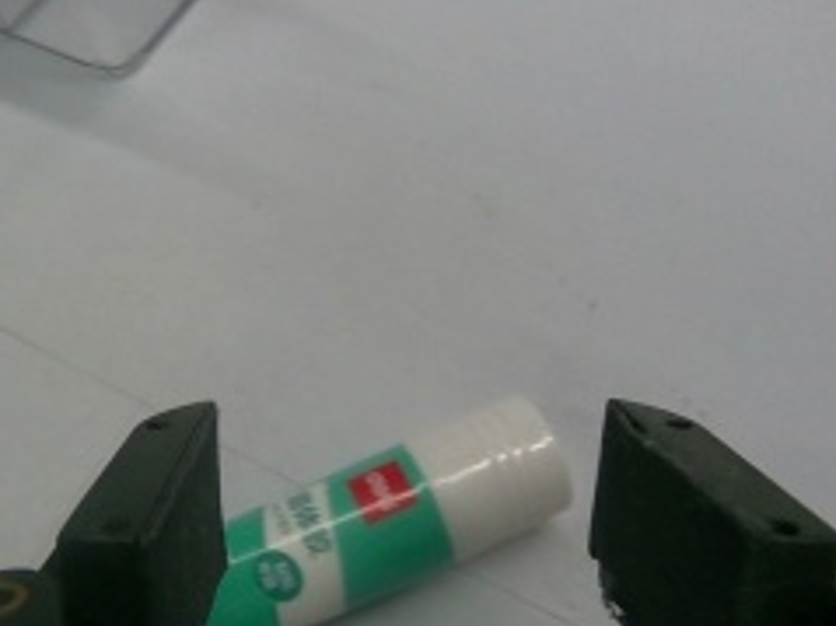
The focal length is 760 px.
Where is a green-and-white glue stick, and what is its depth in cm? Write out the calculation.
Position in the image: (463, 487)
Edge pixels: (339, 471), (394, 592)
Size in the image = sqrt((394 - 339)**2 + (592 - 471)**2) = 133 px
Physical size ~ 2.5 cm
Distance = focal length * physical size / size in the image = 760 * 2.5 / 133 = 14.3 cm
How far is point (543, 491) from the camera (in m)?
0.145
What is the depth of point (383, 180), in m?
0.199
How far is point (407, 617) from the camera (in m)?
0.157
